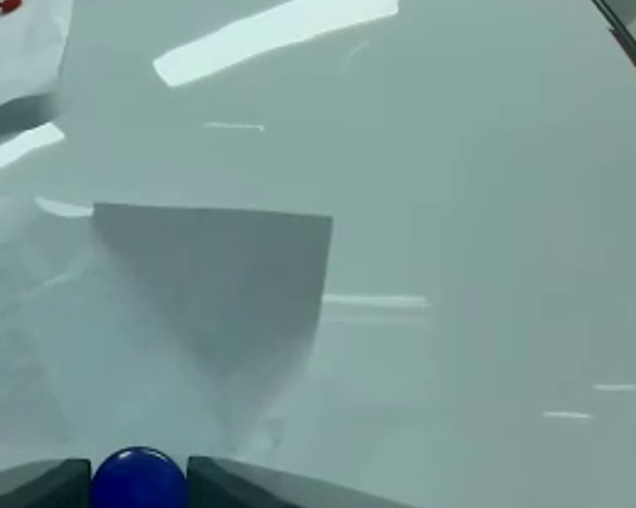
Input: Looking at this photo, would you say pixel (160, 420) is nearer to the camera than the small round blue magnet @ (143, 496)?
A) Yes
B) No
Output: B
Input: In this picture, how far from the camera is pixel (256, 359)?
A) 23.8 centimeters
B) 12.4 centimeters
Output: B
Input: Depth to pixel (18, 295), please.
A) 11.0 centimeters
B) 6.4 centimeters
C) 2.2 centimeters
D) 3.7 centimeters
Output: A
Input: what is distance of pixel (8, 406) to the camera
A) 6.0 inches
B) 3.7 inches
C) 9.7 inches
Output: B
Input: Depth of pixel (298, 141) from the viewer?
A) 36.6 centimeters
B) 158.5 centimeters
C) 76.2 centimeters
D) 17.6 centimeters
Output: D
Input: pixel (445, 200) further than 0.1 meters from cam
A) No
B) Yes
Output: B
